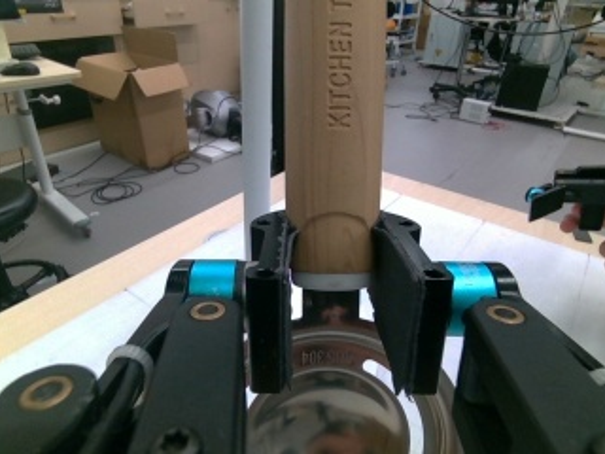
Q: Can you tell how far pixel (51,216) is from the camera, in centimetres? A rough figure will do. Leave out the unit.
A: 174
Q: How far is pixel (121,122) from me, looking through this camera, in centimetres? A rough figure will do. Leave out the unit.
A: 213
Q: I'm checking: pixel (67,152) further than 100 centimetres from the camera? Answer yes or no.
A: Yes
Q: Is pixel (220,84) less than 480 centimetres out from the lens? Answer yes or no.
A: Yes
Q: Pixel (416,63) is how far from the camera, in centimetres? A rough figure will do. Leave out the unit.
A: 516
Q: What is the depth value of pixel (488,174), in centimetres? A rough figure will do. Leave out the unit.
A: 227
